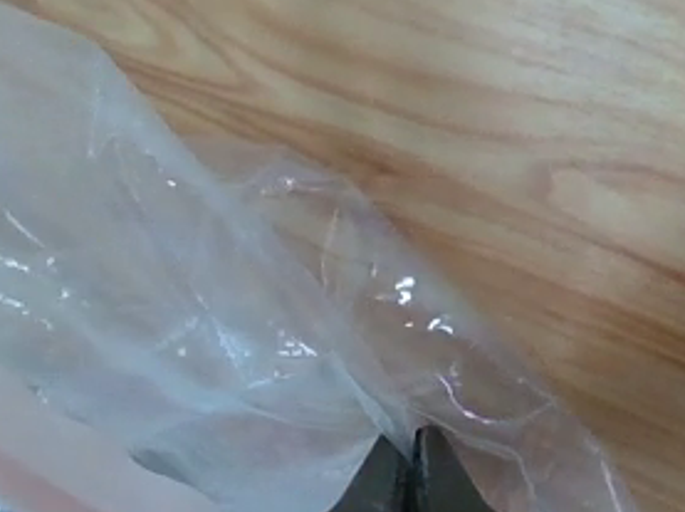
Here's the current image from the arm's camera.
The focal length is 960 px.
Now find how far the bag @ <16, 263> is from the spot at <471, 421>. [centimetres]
8.2 centimetres.
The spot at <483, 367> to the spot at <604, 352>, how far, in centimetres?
1.7 centimetres.
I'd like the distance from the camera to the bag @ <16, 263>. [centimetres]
16.5 centimetres.
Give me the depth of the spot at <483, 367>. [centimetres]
13.6 centimetres.
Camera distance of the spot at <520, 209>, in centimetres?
13.0 centimetres.
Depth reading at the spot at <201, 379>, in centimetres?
15.5 centimetres.
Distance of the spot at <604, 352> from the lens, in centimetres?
13.0 centimetres.
